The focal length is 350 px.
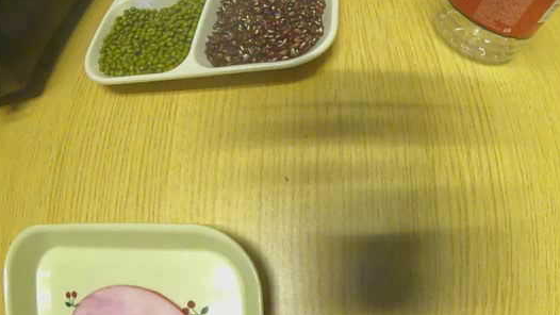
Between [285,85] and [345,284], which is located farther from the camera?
[285,85]

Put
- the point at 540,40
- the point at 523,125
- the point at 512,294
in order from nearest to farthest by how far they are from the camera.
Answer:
the point at 512,294
the point at 523,125
the point at 540,40

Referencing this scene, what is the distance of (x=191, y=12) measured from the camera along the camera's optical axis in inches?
7.51

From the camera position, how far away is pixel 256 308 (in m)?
0.13

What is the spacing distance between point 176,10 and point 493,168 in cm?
21.5

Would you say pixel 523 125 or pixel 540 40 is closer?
pixel 523 125

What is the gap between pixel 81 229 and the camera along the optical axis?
146mm

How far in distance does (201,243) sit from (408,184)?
9.9 cm

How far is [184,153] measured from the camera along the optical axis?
6.63 inches

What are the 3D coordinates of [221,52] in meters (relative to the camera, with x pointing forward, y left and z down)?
(0.175, 0.031, -0.065)

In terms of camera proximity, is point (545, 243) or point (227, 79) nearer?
point (545, 243)

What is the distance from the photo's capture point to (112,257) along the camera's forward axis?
148 mm

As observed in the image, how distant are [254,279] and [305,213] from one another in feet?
0.13

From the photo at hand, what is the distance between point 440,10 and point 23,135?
0.29 meters

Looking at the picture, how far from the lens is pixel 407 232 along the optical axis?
14.1cm

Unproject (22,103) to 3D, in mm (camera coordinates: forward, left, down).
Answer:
(208, 200, -59)

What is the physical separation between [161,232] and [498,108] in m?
0.19

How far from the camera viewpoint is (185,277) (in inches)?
5.54

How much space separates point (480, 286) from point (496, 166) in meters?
0.07

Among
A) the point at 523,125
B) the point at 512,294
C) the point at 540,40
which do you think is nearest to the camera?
the point at 512,294

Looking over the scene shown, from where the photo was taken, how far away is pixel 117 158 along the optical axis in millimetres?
173

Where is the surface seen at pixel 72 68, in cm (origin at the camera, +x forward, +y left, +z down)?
(21.1, 15.1, -8.1)

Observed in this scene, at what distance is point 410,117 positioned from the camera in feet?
0.54
